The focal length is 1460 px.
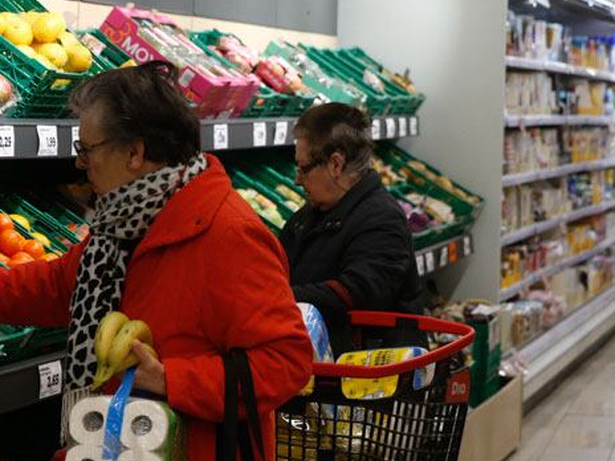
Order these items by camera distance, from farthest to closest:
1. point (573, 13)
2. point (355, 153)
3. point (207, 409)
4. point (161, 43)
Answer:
point (573, 13) > point (161, 43) > point (355, 153) > point (207, 409)

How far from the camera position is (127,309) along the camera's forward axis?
8.57ft

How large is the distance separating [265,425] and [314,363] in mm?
565

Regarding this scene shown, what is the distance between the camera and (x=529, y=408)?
828 cm

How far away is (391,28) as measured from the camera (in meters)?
7.93

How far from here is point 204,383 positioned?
2.46 metres

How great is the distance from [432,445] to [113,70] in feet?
4.07

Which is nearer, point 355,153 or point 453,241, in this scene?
point 355,153

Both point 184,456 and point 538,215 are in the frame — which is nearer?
point 184,456

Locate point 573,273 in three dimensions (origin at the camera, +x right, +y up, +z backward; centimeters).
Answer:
(193, -31, -1063)

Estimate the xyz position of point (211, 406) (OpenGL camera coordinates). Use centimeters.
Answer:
(-16, -30, -247)

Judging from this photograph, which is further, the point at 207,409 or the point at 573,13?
the point at 573,13

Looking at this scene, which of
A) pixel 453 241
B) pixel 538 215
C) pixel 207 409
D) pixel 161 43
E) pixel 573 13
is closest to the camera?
pixel 207 409

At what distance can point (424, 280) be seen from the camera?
25.4 feet

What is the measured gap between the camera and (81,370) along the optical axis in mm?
2618

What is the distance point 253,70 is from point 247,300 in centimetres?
345

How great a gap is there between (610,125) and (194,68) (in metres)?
8.11

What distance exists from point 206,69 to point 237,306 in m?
2.57

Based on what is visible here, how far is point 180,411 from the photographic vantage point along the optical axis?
2470 millimetres

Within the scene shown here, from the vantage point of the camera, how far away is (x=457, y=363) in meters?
3.45

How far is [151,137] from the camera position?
8.51ft

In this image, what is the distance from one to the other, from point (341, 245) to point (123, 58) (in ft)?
3.34

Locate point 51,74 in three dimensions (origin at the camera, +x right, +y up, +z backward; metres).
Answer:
(-0.65, 0.40, -3.73)
